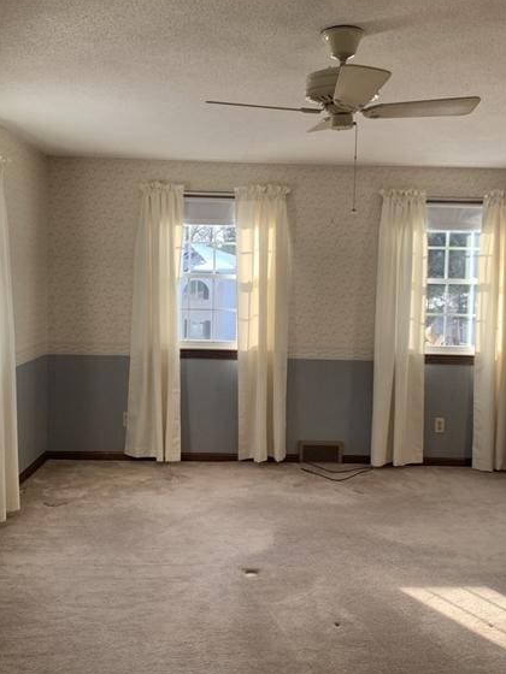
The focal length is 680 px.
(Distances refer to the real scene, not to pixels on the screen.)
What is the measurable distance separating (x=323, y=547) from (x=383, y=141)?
2563 millimetres

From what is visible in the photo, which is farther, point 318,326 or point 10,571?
point 318,326

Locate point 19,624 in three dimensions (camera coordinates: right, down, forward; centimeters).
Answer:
(-100, 124, 298)

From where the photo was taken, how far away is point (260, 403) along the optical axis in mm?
5369

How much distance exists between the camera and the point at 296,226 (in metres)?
5.45

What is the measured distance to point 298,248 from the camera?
548 centimetres

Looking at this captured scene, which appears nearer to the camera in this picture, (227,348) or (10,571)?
(10,571)

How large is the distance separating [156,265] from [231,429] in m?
1.47

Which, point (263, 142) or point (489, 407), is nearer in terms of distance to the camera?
point (263, 142)

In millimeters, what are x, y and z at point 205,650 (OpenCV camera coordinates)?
(-192, 1270, 2786)

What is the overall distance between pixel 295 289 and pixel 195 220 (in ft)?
3.24

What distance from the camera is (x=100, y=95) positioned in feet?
11.2

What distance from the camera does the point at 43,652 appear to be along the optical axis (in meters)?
2.76

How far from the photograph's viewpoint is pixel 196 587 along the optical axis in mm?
3339

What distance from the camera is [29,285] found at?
16.5 feet

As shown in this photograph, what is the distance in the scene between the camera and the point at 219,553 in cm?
377

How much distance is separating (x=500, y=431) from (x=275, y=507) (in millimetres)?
2057

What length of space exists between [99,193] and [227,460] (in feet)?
7.87

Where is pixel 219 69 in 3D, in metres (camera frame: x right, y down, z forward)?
(-0.14, -1.17, 2.90)

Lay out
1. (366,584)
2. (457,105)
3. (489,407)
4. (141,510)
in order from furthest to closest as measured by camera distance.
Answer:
(489,407), (141,510), (366,584), (457,105)

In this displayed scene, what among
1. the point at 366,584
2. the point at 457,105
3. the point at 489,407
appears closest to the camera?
the point at 457,105

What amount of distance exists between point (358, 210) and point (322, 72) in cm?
305

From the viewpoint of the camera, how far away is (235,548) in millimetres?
3833
